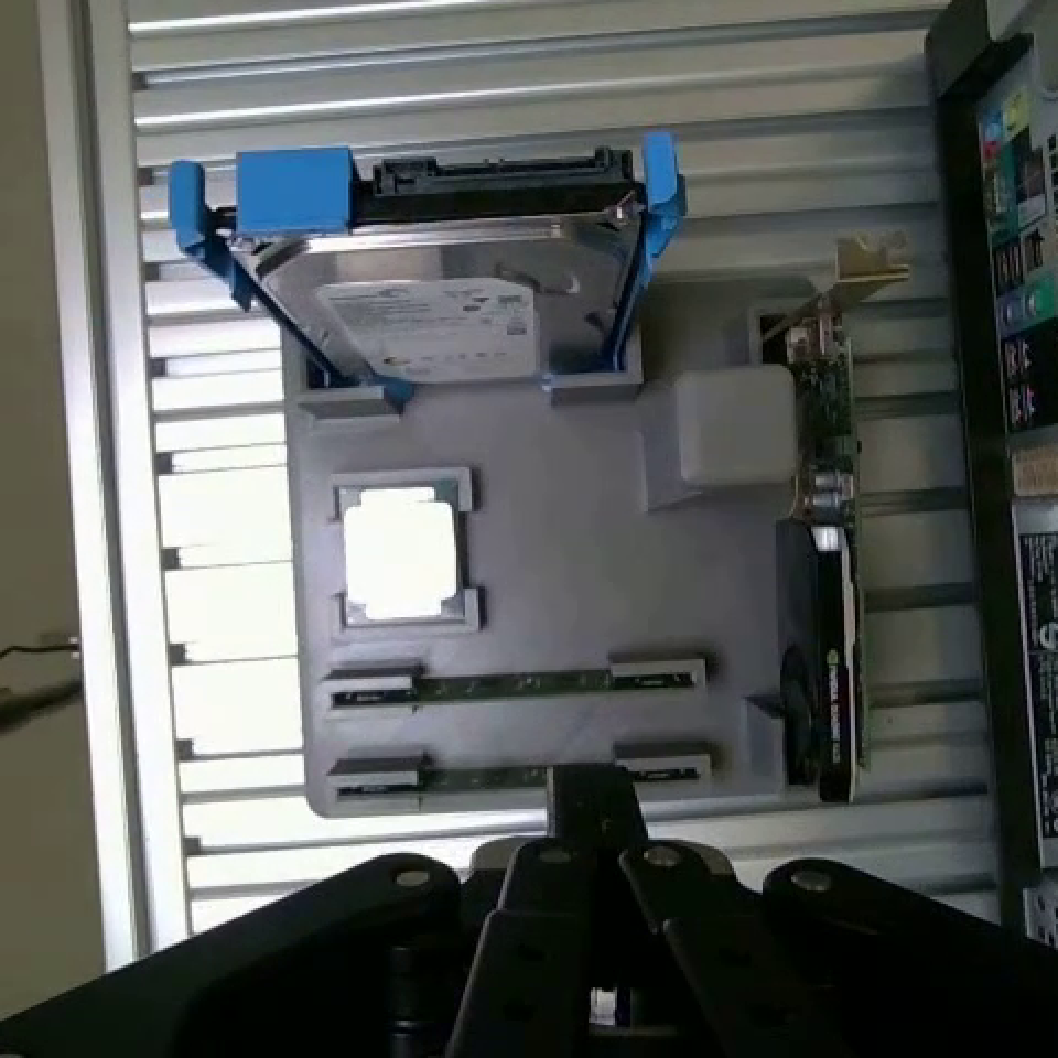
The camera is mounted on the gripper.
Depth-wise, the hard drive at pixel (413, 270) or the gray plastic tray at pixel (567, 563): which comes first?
The hard drive.
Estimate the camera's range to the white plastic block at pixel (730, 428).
209 mm.
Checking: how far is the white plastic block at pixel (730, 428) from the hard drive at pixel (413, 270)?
89 mm.
